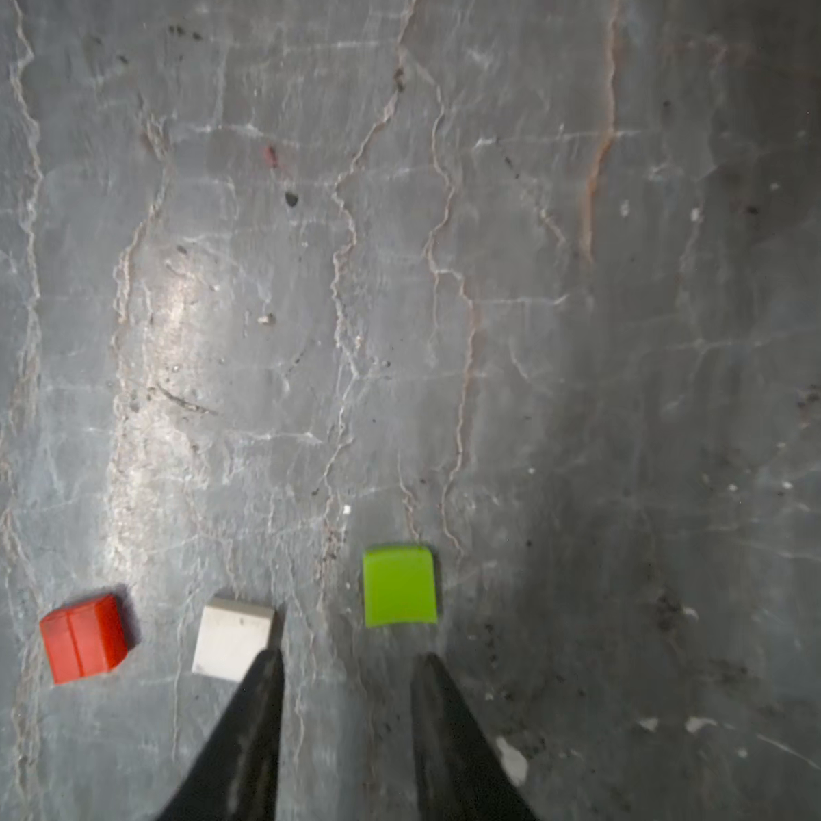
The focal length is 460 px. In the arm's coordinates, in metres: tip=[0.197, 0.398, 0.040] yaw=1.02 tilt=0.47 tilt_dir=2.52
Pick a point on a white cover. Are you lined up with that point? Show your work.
White cover: pixel (234, 635)
Spot straight below the gripper: (355, 613)
Offset right in the picture ≈ -0.030 m
Offset up in the picture ≈ -0.002 m
Picture right, in the arm's axes = (cos(yaw), sin(yaw)) = (cos(1.02), sin(1.02)) = (0.523, 0.852)
Picture up, in the arm's axes = (-sin(yaw), cos(yaw)) = (-0.852, 0.523)
Move = offset right × picture right + offset up × picture up = -0.030 × (0.523, 0.852) + (-0.002) × (-0.852, 0.523) = (-0.014, -0.027) m
New position = tip + move = (0.197, 0.398) + (-0.014, -0.027) = (0.183, 0.371) m
Distance to move = √((-0.014)² + (-0.027)²) = 0.030 m
Lined up (within 0.02 m)? 0.030 ≥ 0.02, so no
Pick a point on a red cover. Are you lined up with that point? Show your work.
Red cover: pixel (83, 638)
Spot straight below the gripper: (355, 613)
Offset right in the picture ≈ -0.069 m
Offset up in the picture ≈ -0.004 m
Picture right, in the arm's axes = (cos(yaw), sin(yaw)) = (cos(1.02), sin(1.02)) = (0.523, 0.852)
Picture up, in the arm's axes = (-sin(yaw), cos(yaw)) = (-0.852, 0.523)
Move = offset right × picture right + offset up × picture up = -0.069 × (0.523, 0.852) + (-0.004) × (-0.852, 0.523) = (-0.033, -0.061) m
New position = tip + move = (0.197, 0.398) + (-0.033, -0.061) = (0.164, 0.337) m
Distance to move = √((-0.033)² + (-0.061)²) = 0.069 m
Lined up (within 0.02 m)? 0.069 ≥ 0.02, so no
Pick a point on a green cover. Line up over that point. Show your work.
Green cover: pixel (400, 585)
Spot straight below the gripper: (355, 613)
Offset right in the picture ≈ 0.011 m
Offset up in the picture ≈ 0.010 m
Picture right, in the arm's axes = (cos(yaw), sin(yaw)) = (cos(1.02), sin(1.02)) = (0.523, 0.852)
Picture up, in the arm's axes = (-sin(yaw), cos(yaw)) = (-0.852, 0.523)
Move = offset right × picture right + offset up × picture up = 0.011 × (0.523, 0.852) + 0.010 × (-0.852, 0.523) = (-0.003, 0.015) m
New position = tip + move = (0.197, 0.398) + (-0.003, 0.015) = (0.194, 0.413) m
Distance to move = √((-0.003)² + 0.015²) = 0.015 m
Lined up before moving (within 0.02 m)? 0.015 < 0.02, so yes
